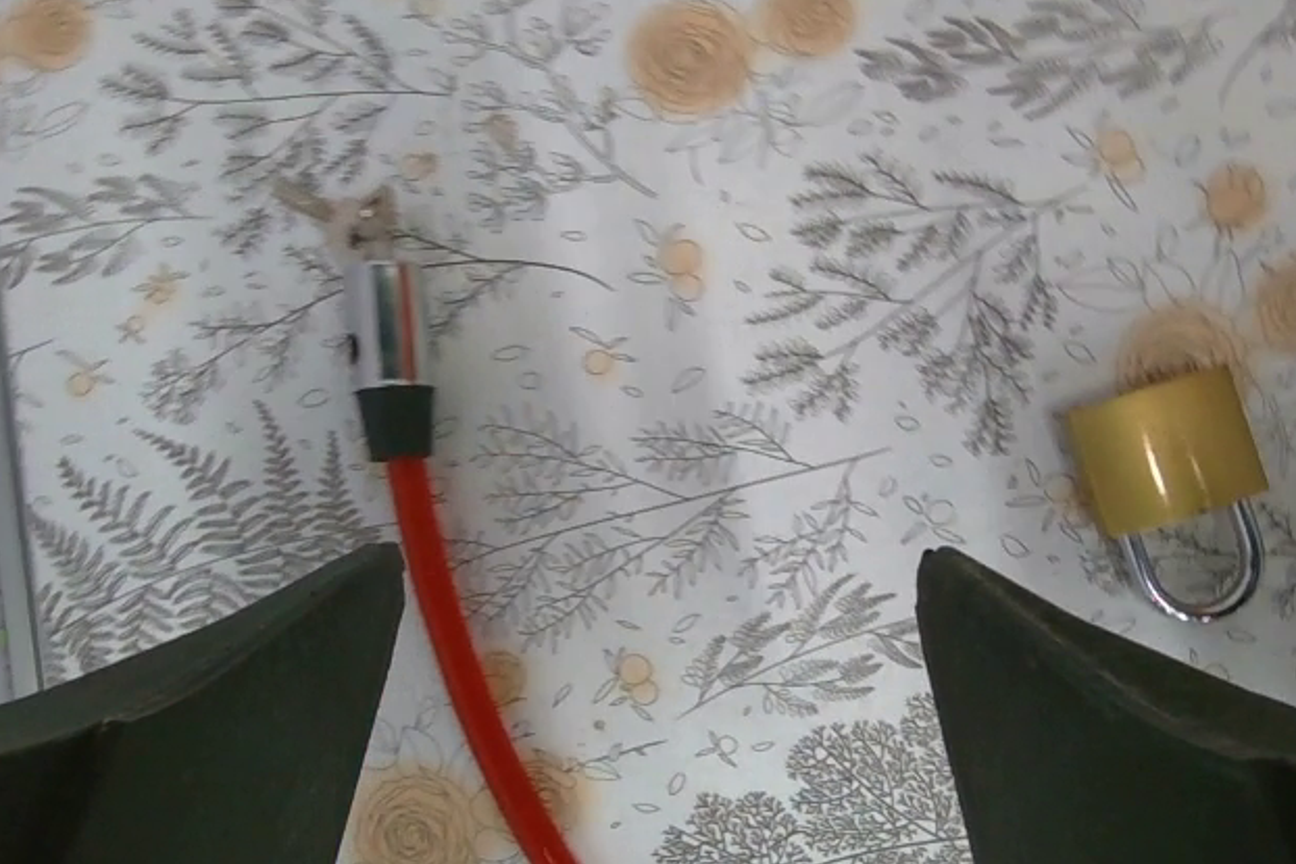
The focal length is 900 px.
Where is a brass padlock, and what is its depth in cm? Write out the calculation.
Location: (1167, 461)
Opposite edges: (1100, 528), (1264, 475)
Apparent size = sqrt((1264 - 1100)^2 + (528 - 475)^2) = 172 px
Real size: about 4.8 cm
Distance from the camera = focal length * real size / apparent size = 900 * 4.8 / 172 = 25.1 cm
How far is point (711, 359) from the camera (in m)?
0.283
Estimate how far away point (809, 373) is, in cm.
28.0
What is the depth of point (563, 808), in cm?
28.0
